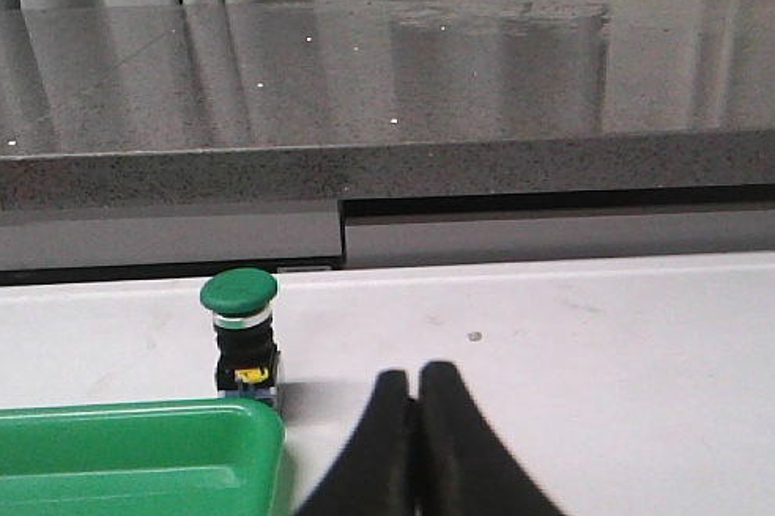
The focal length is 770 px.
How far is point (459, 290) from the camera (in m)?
0.528
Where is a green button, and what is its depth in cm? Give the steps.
Location: (233, 293)
Edges: (200, 291), (276, 291)
Size in pixels = 276 - 200 = 76 px
Physical size ≈ 3.7 cm
Distance from the camera = focal length * physical size / size in pixels = 770 * 3.7 / 76 = 37.5 cm
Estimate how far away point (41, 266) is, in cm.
56.0
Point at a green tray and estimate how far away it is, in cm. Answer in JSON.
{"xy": [111, 505], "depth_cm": 36.1}
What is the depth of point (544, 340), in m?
0.471
